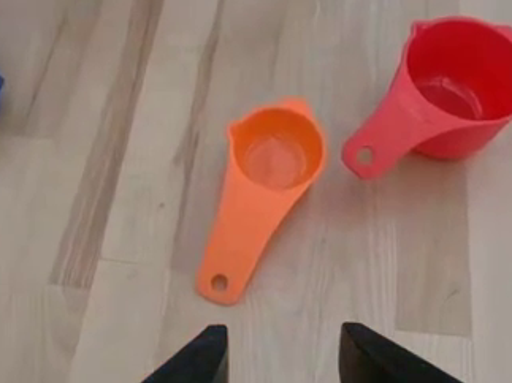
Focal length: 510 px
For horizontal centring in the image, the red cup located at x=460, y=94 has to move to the left.
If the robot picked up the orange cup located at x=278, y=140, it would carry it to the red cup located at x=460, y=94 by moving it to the right in the frame.
